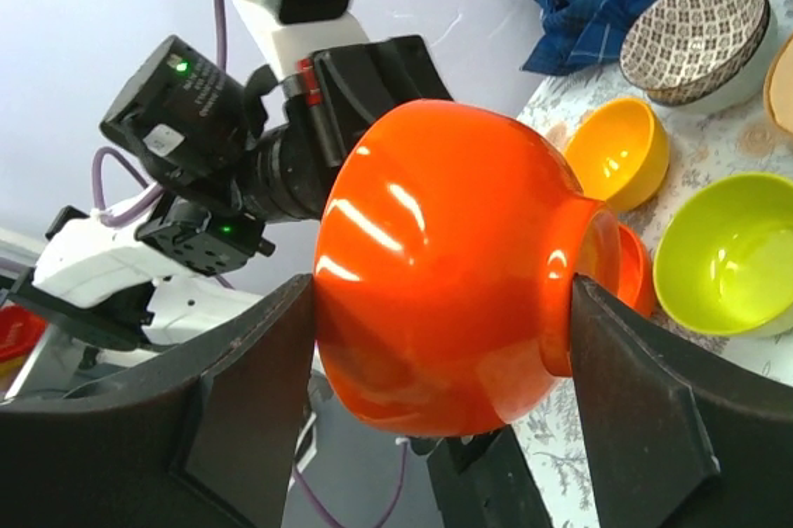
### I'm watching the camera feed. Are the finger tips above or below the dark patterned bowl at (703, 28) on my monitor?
Below

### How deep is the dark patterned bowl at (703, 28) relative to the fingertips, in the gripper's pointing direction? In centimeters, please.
About 35.1 centimeters

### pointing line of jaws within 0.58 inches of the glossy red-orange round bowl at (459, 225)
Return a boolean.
False

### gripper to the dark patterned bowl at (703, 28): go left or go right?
Right

